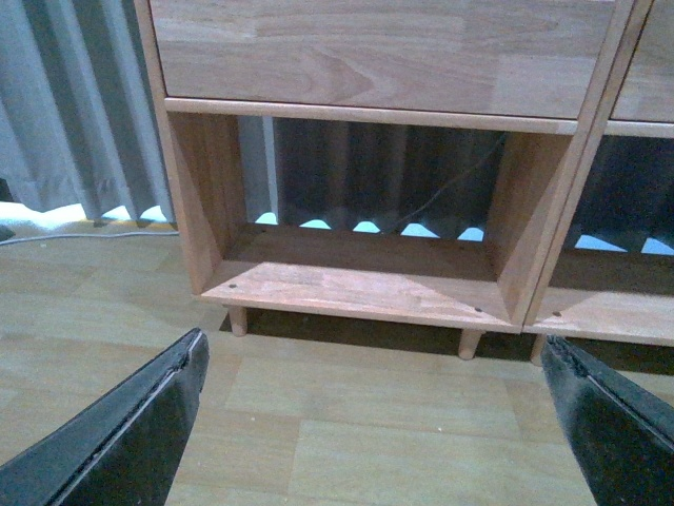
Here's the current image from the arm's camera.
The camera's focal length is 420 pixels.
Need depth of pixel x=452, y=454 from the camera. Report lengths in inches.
Roughly 25.8 inches
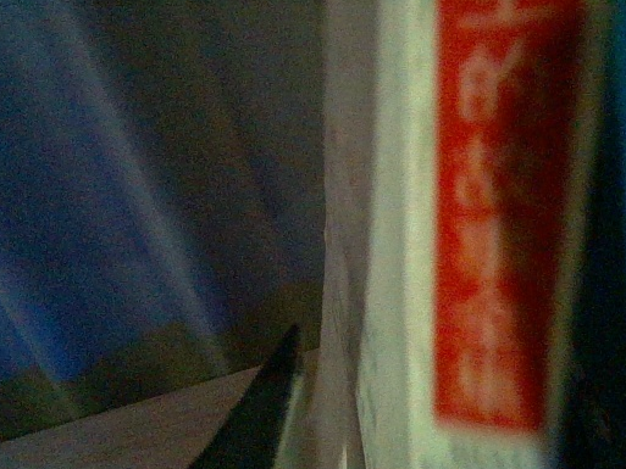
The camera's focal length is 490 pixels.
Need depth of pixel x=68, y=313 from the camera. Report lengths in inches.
Roughly 14.3 inches
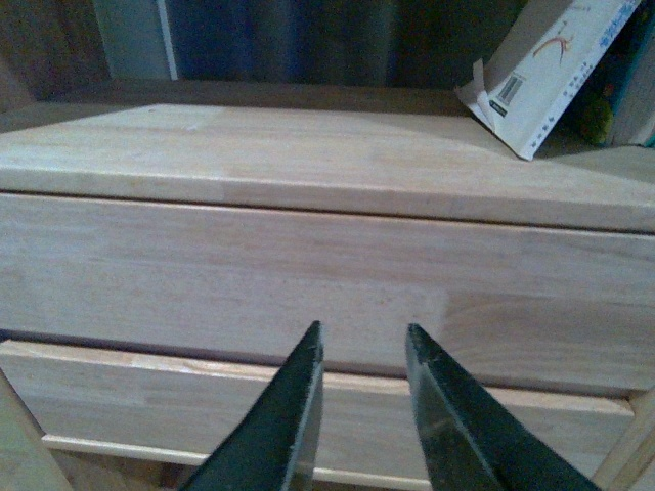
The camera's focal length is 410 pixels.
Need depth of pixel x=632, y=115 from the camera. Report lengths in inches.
Roughly 11.7 inches
